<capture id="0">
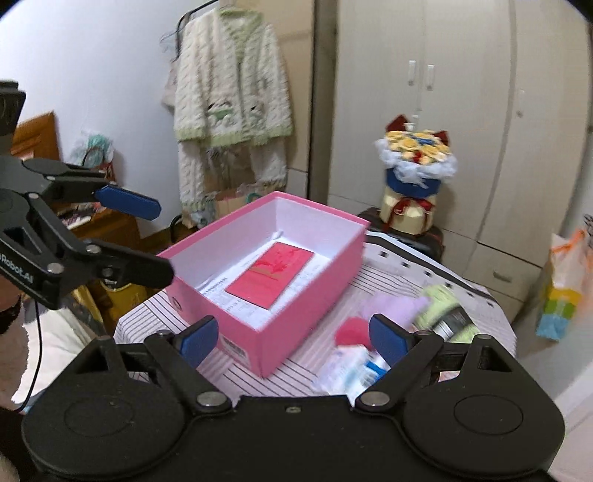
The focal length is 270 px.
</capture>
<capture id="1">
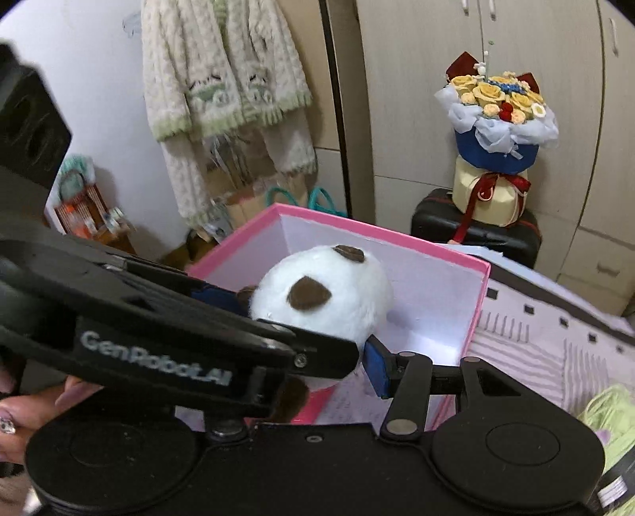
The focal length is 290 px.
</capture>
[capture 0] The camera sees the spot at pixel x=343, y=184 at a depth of 118 centimetres.
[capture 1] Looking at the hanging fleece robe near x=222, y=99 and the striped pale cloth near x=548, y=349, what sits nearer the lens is the striped pale cloth.
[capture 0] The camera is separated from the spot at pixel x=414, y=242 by 89 centimetres.
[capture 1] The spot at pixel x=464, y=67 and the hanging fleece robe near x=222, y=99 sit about 67 centimetres from each other.
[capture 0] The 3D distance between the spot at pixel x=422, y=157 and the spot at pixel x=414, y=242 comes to 30 centimetres.
